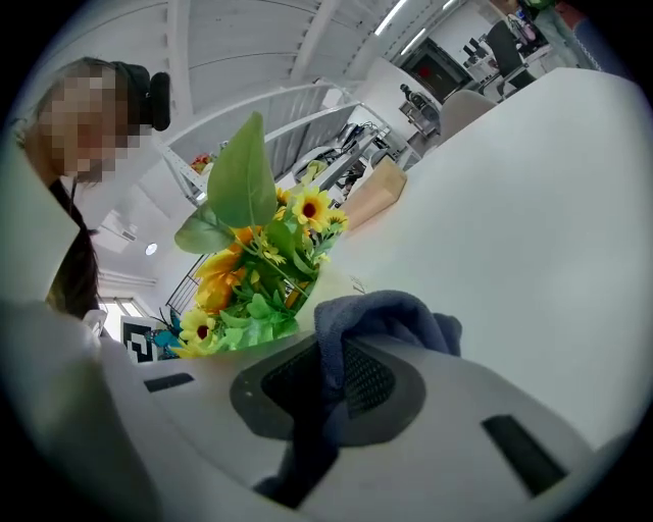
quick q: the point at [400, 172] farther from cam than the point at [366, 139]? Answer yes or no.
No.
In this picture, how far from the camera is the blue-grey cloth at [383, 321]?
100 millimetres.
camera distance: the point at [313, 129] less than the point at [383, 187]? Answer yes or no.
No.
